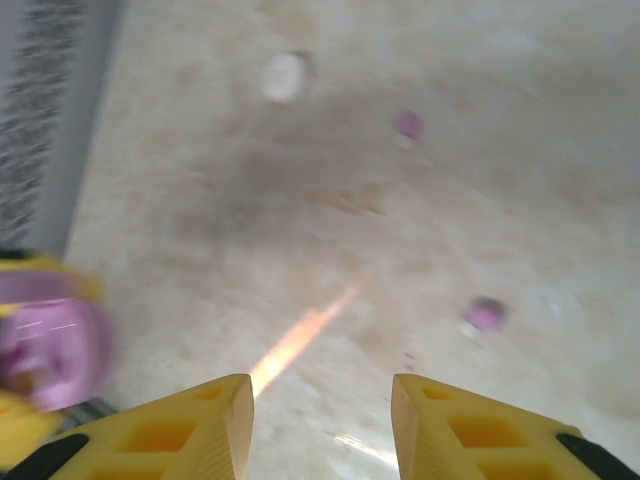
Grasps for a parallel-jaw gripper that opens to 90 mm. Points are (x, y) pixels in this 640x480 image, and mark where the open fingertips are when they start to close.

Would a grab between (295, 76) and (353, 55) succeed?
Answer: No

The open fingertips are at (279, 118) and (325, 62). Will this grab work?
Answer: No

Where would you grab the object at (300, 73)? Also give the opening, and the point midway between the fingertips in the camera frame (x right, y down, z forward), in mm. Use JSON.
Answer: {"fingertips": [[272, 111], [312, 53]], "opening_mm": 69, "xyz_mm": [-28, -162, 394]}

